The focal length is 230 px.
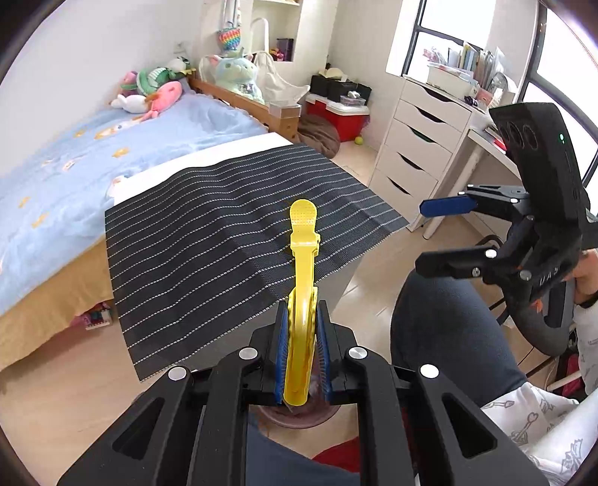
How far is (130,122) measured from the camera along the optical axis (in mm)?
779

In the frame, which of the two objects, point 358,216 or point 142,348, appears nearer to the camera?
point 142,348

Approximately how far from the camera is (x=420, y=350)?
0.924 feet

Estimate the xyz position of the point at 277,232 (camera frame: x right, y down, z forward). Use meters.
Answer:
(-0.028, -0.014, 0.302)

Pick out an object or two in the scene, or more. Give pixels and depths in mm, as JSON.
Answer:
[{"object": "yellow plastic hair clip", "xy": [301, 283], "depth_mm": 122}]

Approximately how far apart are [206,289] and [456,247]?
4.263ft

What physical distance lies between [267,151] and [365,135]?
152.0 cm

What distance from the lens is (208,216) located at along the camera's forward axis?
0.989 feet

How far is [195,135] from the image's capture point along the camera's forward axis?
2.085 feet

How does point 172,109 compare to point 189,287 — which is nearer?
point 189,287

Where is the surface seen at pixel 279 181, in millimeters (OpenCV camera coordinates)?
(-33, -104, 379)

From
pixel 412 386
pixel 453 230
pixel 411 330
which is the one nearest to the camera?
pixel 412 386

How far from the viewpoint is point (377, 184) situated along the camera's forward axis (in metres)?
1.149

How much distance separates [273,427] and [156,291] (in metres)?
0.541

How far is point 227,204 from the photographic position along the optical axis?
1.064 feet

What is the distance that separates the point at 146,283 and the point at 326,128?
1.530 metres

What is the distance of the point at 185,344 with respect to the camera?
193 mm

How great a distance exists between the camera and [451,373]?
8.64 inches
